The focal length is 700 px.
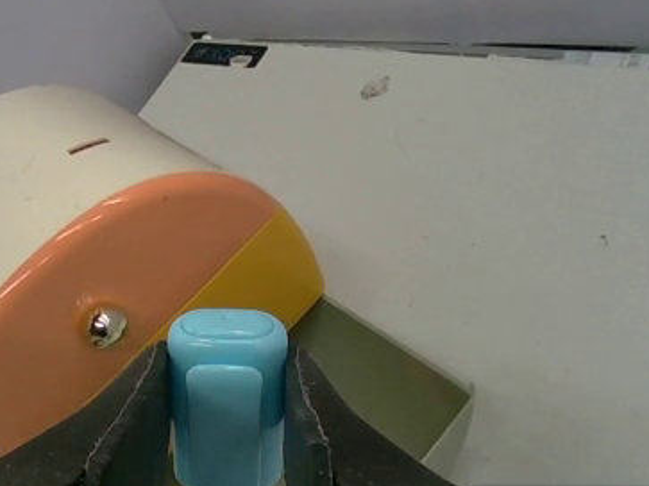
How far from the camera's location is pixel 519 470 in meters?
0.432

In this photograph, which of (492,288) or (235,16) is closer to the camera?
(492,288)

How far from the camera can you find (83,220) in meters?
0.305

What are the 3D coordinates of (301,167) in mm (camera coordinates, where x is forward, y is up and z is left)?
(649, 69, 22)

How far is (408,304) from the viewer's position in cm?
52.7

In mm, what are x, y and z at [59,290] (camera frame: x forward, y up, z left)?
(305, -21, 119)

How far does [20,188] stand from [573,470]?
1.149ft

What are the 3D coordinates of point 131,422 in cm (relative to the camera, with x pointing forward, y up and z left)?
(9.8, -2.6, 2.8)

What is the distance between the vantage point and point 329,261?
574mm

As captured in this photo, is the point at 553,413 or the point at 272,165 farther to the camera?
the point at 272,165

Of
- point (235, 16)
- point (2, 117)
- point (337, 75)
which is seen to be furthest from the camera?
point (235, 16)

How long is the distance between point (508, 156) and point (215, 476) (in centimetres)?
48.6

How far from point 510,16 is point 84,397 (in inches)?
20.16

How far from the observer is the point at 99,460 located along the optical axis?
8.4cm

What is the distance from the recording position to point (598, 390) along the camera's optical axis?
0.448 meters

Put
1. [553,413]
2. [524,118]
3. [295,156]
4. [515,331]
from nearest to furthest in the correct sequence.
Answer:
[553,413] < [515,331] < [524,118] < [295,156]

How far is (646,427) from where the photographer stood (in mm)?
426

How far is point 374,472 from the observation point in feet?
0.274

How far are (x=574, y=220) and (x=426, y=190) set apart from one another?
0.387 feet

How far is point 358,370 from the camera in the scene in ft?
1.391

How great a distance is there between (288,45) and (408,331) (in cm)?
39.7

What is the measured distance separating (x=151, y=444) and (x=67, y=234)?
215 mm
